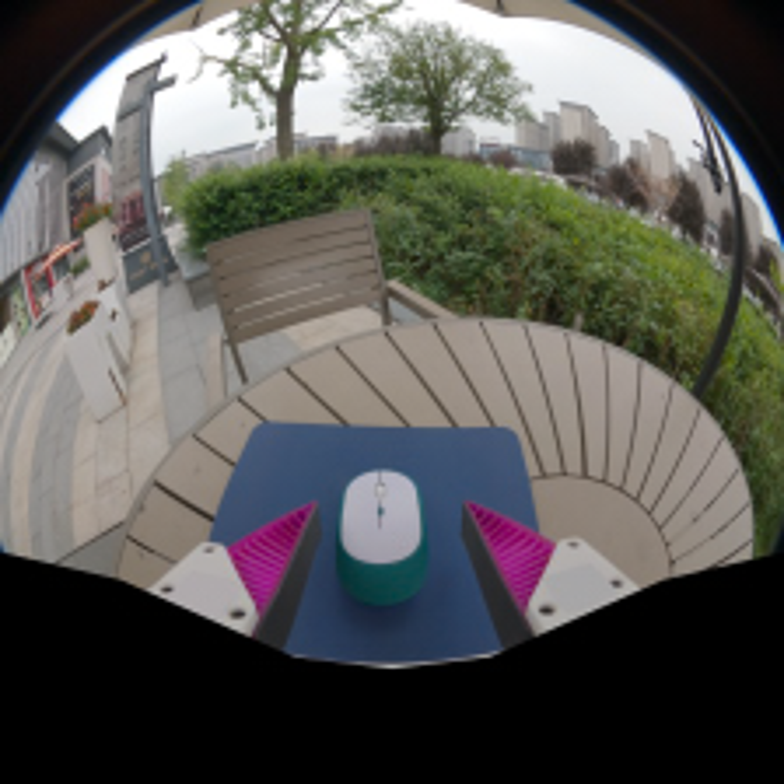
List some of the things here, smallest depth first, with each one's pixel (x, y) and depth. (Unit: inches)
1. white and teal mouse: [383, 530]; 6.7 in
2. blue mouse pad: [281, 467]; 9.9 in
3. brown wooden chair: [285, 274]; 28.7 in

